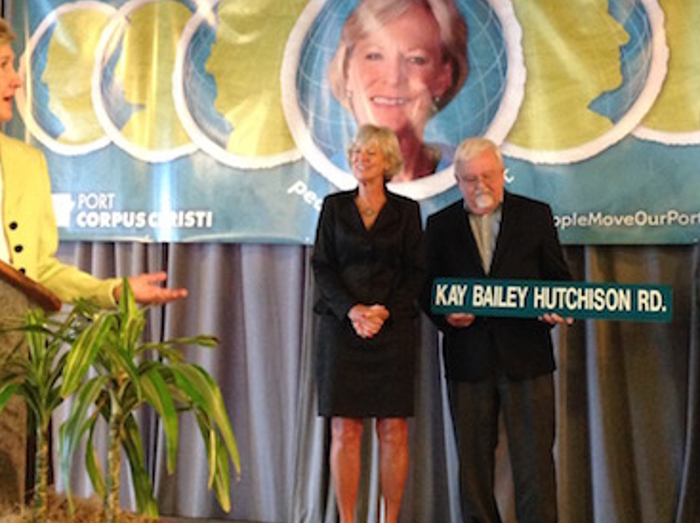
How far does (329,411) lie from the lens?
13.3 ft

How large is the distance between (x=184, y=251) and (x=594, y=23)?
6.95ft

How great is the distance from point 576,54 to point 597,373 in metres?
1.29

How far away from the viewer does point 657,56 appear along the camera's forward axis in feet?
14.7

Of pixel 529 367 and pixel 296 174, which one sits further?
pixel 296 174

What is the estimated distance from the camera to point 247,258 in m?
5.15

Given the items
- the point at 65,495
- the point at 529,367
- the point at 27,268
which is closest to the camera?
the point at 65,495

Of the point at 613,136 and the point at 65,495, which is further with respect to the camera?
the point at 613,136

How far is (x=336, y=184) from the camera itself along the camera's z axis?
4.92 m

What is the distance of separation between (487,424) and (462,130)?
128 centimetres

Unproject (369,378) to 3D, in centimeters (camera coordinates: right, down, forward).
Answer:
(7, 42, 405)

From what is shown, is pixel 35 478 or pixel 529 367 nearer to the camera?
pixel 35 478

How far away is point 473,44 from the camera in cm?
475

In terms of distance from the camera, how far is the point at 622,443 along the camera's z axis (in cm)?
456

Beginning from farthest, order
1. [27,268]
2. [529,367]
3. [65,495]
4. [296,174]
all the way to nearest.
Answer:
[296,174], [529,367], [27,268], [65,495]

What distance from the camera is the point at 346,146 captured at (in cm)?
492

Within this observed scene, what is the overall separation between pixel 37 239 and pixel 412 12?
2740mm

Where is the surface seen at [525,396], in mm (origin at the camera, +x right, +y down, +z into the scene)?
(633, 484, 4075)

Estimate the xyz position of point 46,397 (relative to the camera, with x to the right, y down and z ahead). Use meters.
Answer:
(-0.54, 0.24, 2.03)

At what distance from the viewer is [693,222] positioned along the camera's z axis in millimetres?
4391

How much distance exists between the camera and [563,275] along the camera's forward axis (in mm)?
4186

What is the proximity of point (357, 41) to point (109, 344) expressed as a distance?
314 centimetres

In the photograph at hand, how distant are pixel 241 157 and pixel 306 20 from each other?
0.68 m
